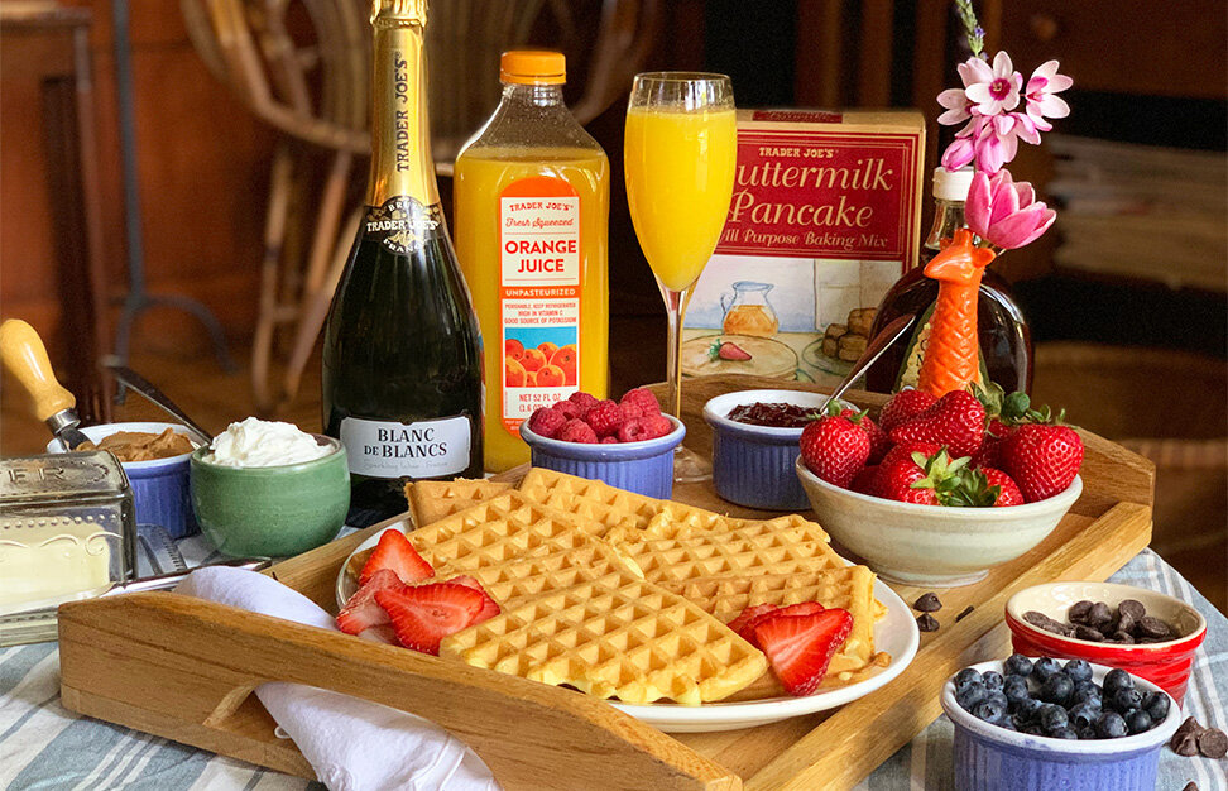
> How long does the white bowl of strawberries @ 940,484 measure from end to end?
Around 136 millimetres.
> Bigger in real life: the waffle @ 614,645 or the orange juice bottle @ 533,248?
The orange juice bottle.
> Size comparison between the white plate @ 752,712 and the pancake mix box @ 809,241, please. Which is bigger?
The white plate.
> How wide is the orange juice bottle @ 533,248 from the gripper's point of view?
Around 88 millimetres.
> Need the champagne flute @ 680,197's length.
Around 240 millimetres.
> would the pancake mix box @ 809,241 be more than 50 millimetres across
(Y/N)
Y.
